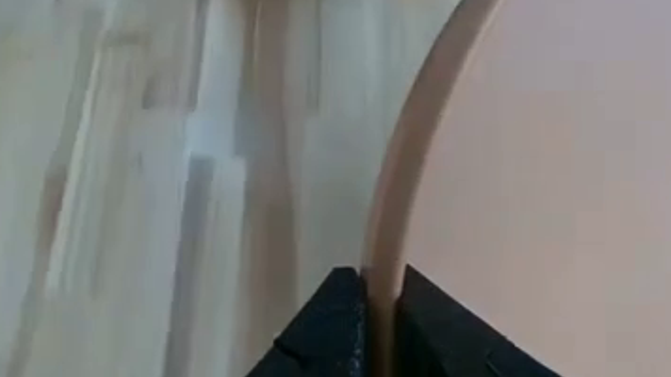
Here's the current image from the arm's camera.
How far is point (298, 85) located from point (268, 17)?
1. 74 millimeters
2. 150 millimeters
1. 74 millimeters
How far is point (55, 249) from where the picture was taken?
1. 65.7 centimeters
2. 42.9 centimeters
2. 42.9 centimeters
